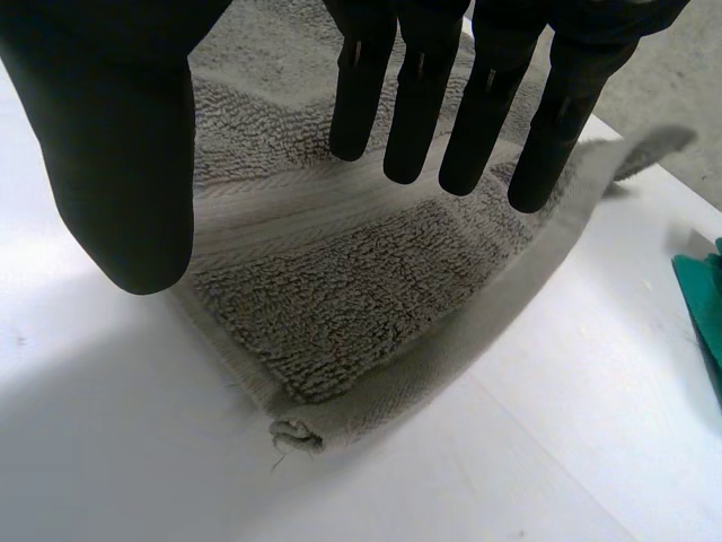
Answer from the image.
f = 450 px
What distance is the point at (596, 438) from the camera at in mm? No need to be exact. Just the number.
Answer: 165
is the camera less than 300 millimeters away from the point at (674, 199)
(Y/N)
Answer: N.
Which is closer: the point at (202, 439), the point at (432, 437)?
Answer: point at (202, 439)
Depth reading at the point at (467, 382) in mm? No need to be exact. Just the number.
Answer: 155
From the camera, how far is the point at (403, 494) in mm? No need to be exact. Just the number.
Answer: 125
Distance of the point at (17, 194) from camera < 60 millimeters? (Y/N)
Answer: N.
